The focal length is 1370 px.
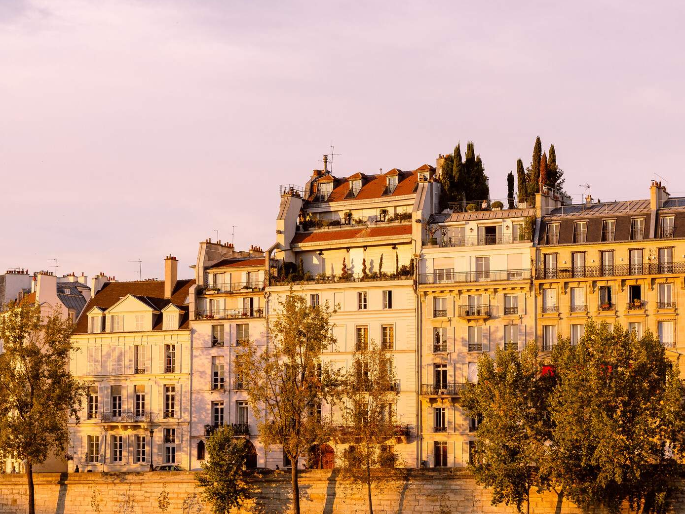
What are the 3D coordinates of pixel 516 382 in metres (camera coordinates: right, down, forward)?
(9.23, 6.64, 72.29)

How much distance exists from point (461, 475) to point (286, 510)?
35.6ft

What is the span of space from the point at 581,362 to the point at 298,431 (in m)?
16.6

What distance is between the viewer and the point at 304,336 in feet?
254

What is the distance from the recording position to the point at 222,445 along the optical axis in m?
78.1

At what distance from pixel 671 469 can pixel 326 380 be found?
19601mm

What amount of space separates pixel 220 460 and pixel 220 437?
141cm

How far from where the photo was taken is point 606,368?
69593mm

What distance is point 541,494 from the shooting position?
239ft

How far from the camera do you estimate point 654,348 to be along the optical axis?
70554 mm

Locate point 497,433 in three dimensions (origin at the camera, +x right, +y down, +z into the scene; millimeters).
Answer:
(8076, 9198, 71273)

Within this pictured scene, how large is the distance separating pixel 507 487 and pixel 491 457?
176 cm

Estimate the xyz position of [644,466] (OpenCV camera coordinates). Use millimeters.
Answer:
(14941, 10361, 67425)

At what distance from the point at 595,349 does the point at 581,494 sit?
24.4 feet

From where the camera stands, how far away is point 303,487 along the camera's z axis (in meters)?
79.0

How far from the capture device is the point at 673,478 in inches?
2736

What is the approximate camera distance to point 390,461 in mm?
76537

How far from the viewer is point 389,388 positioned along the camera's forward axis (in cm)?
7904
